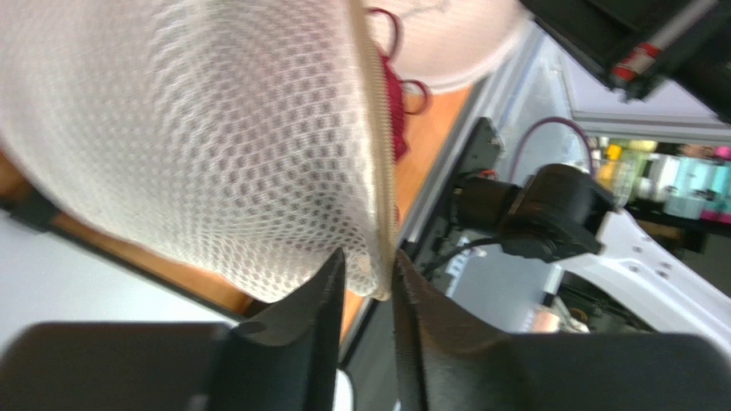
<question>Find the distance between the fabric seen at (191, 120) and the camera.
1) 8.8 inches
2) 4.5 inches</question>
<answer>2)</answer>
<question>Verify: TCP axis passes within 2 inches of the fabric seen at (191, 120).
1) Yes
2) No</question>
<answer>2)</answer>
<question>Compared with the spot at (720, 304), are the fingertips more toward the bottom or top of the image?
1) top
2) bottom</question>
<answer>1)</answer>
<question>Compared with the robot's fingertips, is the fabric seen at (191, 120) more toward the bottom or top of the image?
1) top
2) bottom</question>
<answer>1)</answer>
